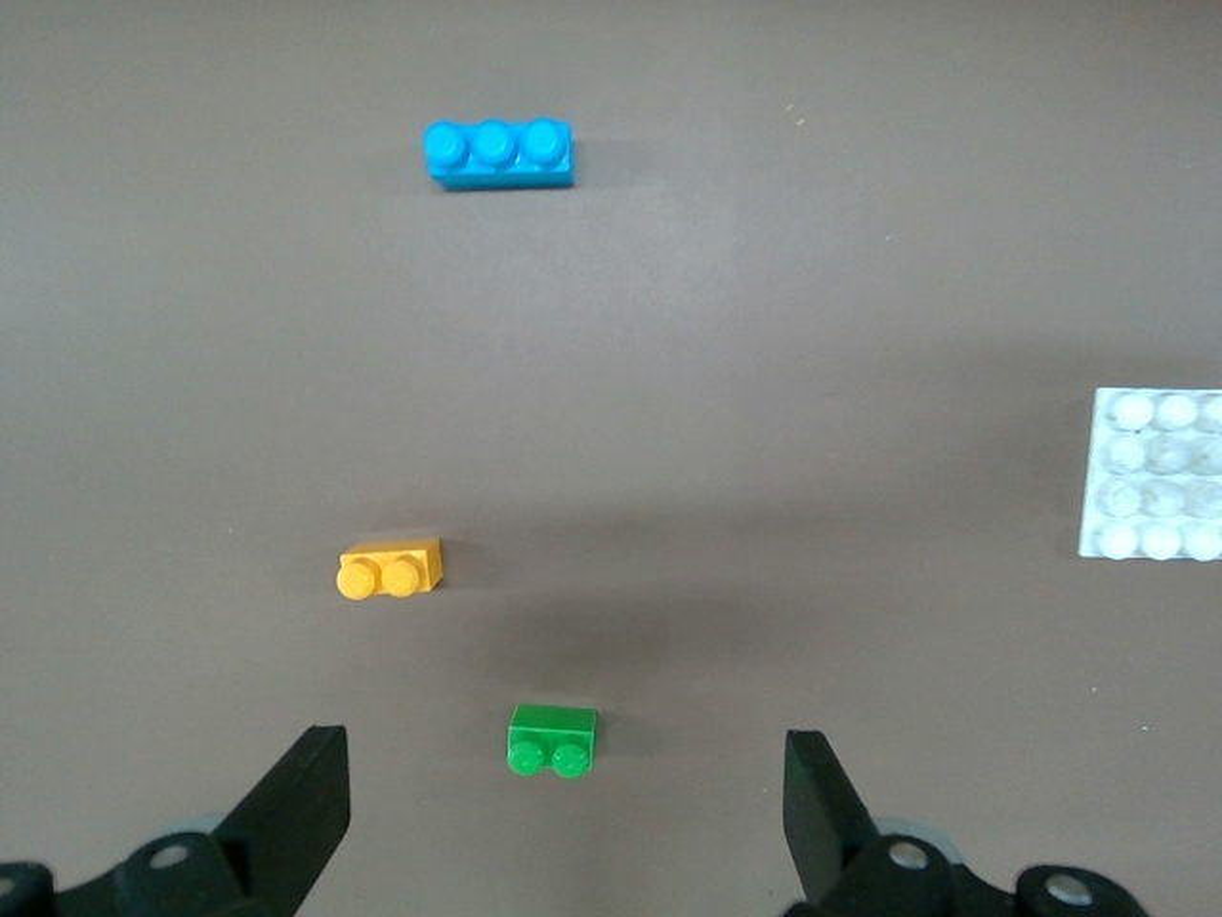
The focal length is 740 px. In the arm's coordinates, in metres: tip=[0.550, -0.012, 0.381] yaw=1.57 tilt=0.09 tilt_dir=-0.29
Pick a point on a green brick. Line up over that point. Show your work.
Green brick: pixel (548, 736)
Where the gripper would land: (616, 459)
Offset right in the picture ~ -0.054 m
Offset up in the picture ~ -0.201 m
Picture right, in the arm's axes = (cos(yaw), sin(yaw)) = (cos(1.57), sin(1.57)) = (0.001, 1.000)
Picture up, in the arm's axes = (-sin(yaw), cos(yaw)) = (-1.000, 0.001)
Move = offset right * picture right + offset up * picture up = -0.054 * (0.001, 1.000) + (-0.201) * (-1.000, 0.001) = (0.201, -0.054) m
Target = tip + move = (0.550, -0.012) + (0.201, -0.054) = (0.751, -0.066) m
Length of the move = sqrt(0.201**2 + (-0.054)**2) = 0.208 m
Already lined up (within 0.02 m)? 0.208 >= 0.02, so no
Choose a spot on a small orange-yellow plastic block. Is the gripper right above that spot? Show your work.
Small orange-yellow plastic block: pixel (379, 568)
Where the gripper would land: (616, 459)
Offset right in the picture ~ -0.169 m
Offset up in the picture ~ -0.068 m
Picture right, in the arm's axes = (cos(yaw), sin(yaw)) = (cos(1.57), sin(1.57)) = (0.001, 1.000)
Picture up, in the arm's axes = (-sin(yaw), cos(yaw)) = (-1.000, 0.001)
Move = offset right * picture right + offset up * picture up = -0.169 * (0.001, 1.000) + (-0.068) * (-1.000, 0.001) = (0.068, -0.169) m
Target = tip + move = (0.550, -0.012) + (0.068, -0.169) = (0.618, -0.181) m
Length of the move = sqrt(0.068**2 + (-0.169)**2) = 0.182 m
Lined up (within 0.02 m)? 0.182 >= 0.02, so no
